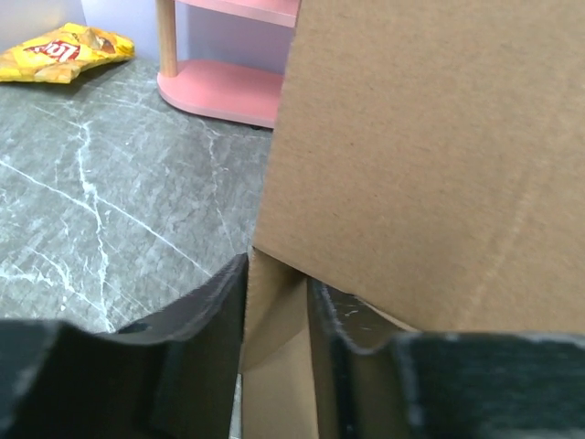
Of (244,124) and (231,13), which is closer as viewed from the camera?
(231,13)

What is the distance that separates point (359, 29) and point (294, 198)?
4.9cm

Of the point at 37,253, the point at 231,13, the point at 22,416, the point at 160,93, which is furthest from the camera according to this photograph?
the point at 160,93

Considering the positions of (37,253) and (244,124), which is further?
(244,124)

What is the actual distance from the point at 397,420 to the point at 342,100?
0.260 feet

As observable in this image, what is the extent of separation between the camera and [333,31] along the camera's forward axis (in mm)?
93

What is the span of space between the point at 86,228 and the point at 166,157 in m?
0.161

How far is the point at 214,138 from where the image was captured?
58.3cm

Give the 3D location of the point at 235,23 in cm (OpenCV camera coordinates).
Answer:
(-10.5, -37.3, 66.8)

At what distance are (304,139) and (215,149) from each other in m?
0.486

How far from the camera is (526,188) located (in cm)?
8.5

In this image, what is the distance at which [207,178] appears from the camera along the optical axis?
20.32 inches

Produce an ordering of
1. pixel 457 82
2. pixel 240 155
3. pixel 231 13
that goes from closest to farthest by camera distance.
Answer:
1. pixel 457 82
2. pixel 231 13
3. pixel 240 155

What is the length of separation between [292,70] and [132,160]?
0.475 metres

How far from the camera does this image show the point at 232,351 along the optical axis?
4.80 inches

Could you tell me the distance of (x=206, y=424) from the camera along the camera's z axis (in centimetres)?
8.7

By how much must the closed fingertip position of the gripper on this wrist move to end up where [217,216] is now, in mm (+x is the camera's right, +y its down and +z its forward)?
(-92, -25, 323)

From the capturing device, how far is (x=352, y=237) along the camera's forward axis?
4.25 inches

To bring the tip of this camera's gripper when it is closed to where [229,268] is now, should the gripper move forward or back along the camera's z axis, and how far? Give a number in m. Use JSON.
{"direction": "back", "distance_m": 0.023}

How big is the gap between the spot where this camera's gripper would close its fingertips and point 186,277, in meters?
0.280

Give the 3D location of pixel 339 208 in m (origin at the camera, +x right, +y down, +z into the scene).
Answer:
(0.014, -0.004, 0.107)

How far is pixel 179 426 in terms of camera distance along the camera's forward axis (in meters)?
0.072

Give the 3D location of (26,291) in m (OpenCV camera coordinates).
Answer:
(-0.266, 0.070, 0.356)

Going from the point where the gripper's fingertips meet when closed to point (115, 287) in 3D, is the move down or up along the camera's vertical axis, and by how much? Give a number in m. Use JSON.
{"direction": "down", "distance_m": 0.052}

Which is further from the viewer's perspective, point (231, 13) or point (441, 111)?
point (231, 13)

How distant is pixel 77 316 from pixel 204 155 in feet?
0.955

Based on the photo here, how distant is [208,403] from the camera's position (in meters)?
0.090
